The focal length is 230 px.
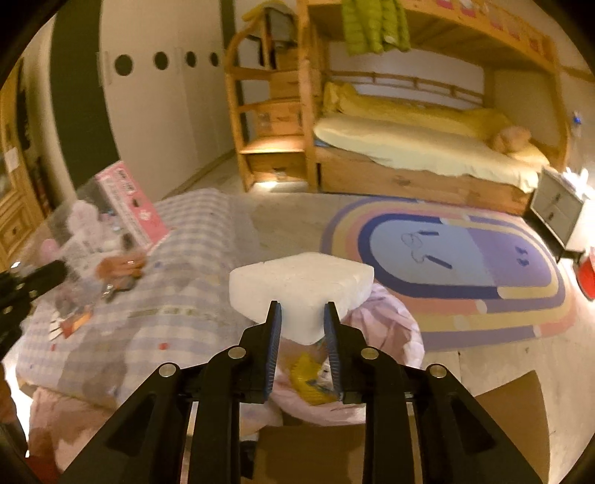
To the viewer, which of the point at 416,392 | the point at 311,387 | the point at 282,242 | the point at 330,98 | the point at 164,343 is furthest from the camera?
the point at 330,98

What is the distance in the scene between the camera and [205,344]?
0.21 meters

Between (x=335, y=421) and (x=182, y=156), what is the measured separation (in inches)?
74.31

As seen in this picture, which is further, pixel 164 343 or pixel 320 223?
pixel 320 223

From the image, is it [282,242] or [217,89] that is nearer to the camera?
[282,242]

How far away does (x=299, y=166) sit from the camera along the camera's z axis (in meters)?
1.38

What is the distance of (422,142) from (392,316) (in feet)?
3.58

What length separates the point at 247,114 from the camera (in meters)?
2.31

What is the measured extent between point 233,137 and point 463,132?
233.8cm

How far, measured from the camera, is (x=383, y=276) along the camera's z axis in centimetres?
79.0

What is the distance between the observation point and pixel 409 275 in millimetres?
777

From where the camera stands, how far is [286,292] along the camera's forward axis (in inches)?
4.90

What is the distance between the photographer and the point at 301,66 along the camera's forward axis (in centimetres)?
88.1

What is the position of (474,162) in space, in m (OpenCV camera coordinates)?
(0.983, -0.513, 0.945)

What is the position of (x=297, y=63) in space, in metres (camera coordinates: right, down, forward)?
(-0.029, -1.754, 1.586)

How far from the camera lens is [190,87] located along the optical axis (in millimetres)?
1362

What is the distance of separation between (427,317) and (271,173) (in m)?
1.25

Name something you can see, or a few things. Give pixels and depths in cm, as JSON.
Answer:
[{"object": "trash bag", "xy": [386, 317], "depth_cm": 39.2}]
